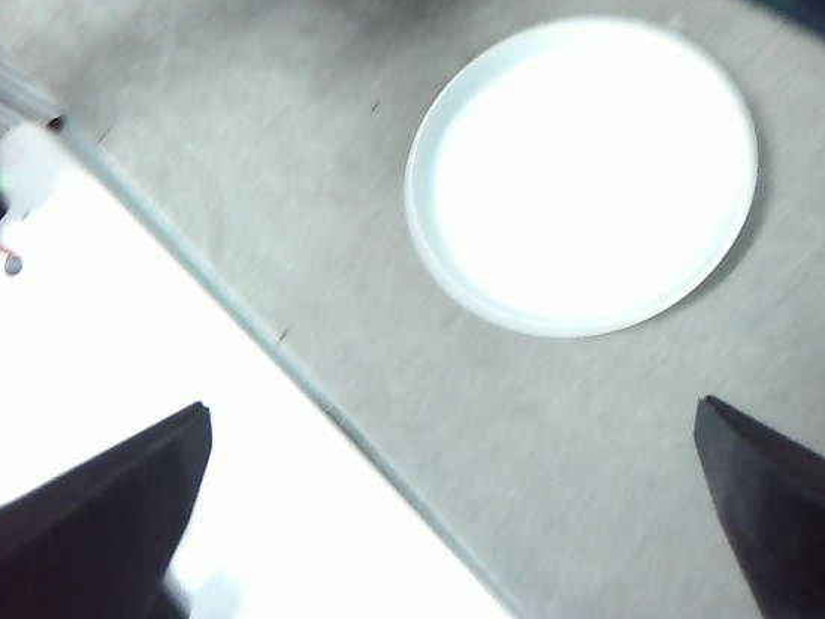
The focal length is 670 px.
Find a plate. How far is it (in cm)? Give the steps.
Location: (583, 166)
Edges: (458, 300), (705, 53)
Span in the image = √((705 - 458)² + (300 - 53)²) = 349 px
True span ≈ 18.7 cm
Depth = focal length × true span / span in the image = 670 × 18.7 / 349 = 35.9 cm
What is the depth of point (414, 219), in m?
0.38
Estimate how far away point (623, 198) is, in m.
0.36
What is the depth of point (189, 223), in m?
0.45
